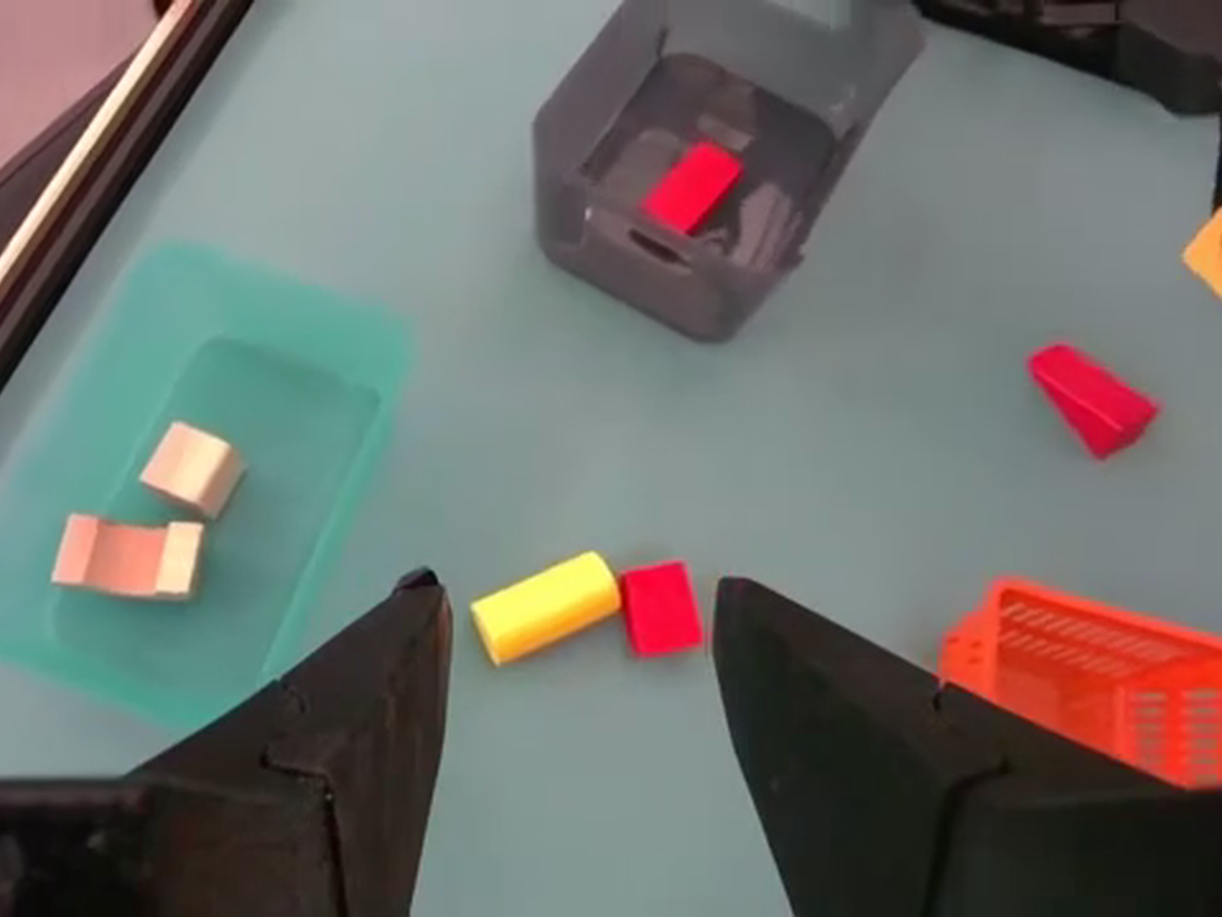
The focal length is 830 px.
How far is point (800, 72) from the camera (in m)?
0.47
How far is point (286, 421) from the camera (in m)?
0.41
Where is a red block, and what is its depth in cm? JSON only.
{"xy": [1106, 408], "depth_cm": 42.0}
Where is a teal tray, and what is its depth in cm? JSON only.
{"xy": [235, 352], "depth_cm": 41.5}
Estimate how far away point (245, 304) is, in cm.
38.9
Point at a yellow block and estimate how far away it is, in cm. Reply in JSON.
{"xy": [535, 612], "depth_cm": 35.5}
